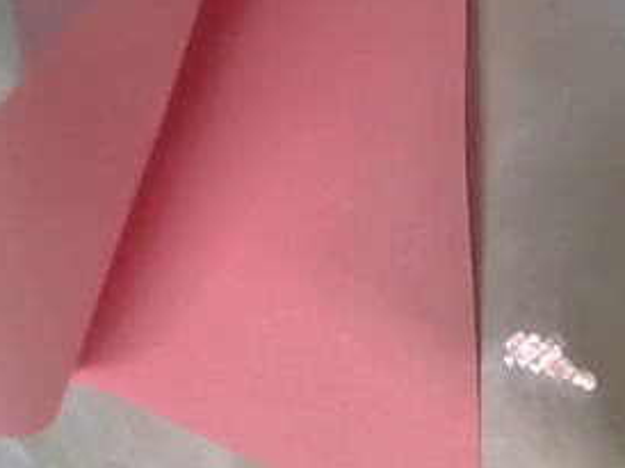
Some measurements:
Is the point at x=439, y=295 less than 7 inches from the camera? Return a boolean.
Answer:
true
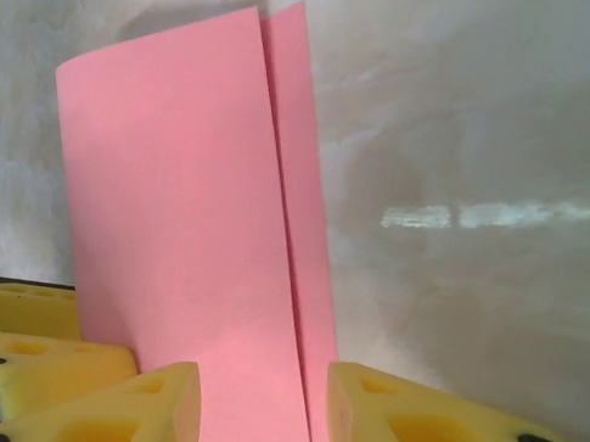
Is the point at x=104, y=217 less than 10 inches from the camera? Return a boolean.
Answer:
true
